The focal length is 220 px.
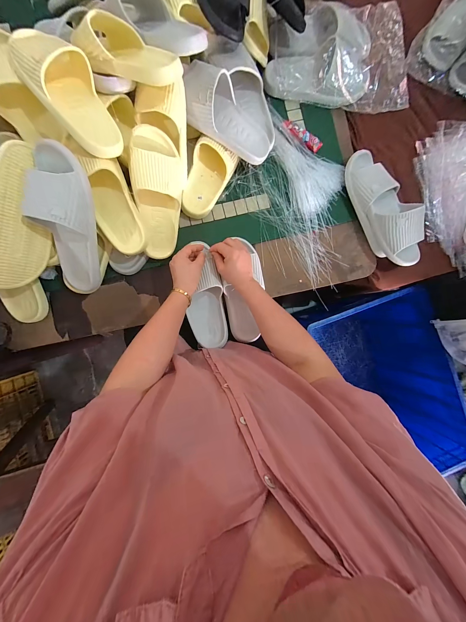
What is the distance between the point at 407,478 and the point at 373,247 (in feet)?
1.862

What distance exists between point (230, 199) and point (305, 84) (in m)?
0.339

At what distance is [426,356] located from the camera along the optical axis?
2.959 feet

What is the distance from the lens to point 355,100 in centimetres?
60.6

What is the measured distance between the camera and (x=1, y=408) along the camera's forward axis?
0.855 metres

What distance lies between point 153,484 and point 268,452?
0.114 metres

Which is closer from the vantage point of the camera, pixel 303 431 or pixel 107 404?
pixel 303 431

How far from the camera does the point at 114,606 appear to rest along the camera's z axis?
146mm

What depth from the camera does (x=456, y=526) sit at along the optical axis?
180 millimetres

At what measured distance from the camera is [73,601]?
147 millimetres

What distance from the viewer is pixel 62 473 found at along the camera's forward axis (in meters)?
0.223

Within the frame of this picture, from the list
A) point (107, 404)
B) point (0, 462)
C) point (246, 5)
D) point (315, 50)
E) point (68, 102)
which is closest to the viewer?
point (107, 404)

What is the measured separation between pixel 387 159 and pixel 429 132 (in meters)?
0.155

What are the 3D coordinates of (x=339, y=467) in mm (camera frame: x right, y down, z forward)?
(104, 153, 218)

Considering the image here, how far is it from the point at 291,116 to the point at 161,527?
85.8 cm

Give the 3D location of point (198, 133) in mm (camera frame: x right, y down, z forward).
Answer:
(-79, -407, 513)

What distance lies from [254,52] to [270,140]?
0.210 metres

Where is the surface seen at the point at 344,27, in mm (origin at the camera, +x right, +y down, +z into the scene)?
(280, -710, 561)

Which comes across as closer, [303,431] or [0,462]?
[303,431]

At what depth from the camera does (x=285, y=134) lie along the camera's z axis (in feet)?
1.927

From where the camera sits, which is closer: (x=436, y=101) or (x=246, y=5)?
(x=246, y=5)

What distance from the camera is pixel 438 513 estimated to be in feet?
0.602

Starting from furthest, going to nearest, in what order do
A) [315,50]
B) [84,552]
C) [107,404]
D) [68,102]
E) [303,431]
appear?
[315,50], [68,102], [107,404], [303,431], [84,552]
